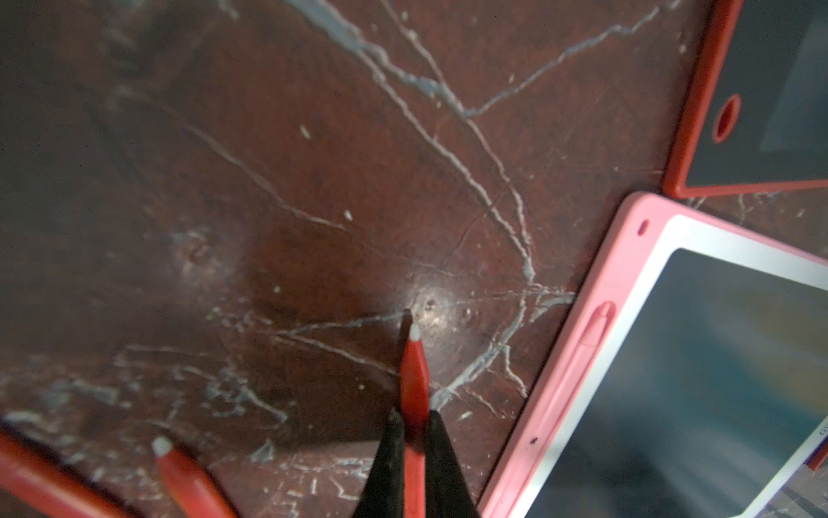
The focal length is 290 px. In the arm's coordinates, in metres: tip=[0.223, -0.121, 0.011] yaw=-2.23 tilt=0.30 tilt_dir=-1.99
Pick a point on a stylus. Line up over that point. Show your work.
Stylus: at (414, 371)
Going straight down, the gripper lands at: (413, 421)
Gap right in the picture ≈ -0.001 m
Gap up in the picture ≈ 0.024 m
Picture right, in the arm's axes = (cos(yaw), sin(yaw)) = (cos(-2.23), sin(-2.23)) = (-0.612, -0.790)
Picture up, in the arm's axes = (-sin(yaw), cos(yaw)) = (0.790, -0.612)
Move = gap right × picture right + gap up × picture up = -0.001 × (-0.612, -0.790) + 0.024 × (0.790, -0.612) = (0.020, -0.014) m
Target = tip + move = (0.223, -0.121) + (0.020, -0.014) = (0.243, -0.135) m
Length of the move = √(0.020² + (-0.014)²) = 0.024 m
Already lined up (within 0.02 m)? 0.024 ≥ 0.02, so no
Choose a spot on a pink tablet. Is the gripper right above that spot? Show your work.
Pink tablet: at (618, 278)
Going straight down, the gripper lands at: (413, 421)
Gap right in the picture ≈ 0.066 m
Gap up in the picture ≈ 0.042 m
Picture right, in the arm's axes = (cos(yaw), sin(yaw)) = (cos(-2.23), sin(-2.23)) = (-0.612, -0.790)
Picture up, in the arm's axes = (-sin(yaw), cos(yaw)) = (0.790, -0.612)
Move = gap right × picture right + gap up × picture up = 0.066 × (-0.612, -0.790) + 0.042 × (0.790, -0.612) = (-0.007, -0.078) m
Target = tip + move = (0.223, -0.121) + (-0.007, -0.078) = (0.216, -0.199) m
Length of the move = √((-0.007)² + (-0.078)²) = 0.078 m
Lined up (within 0.02 m)? 0.078 ≥ 0.02, so no
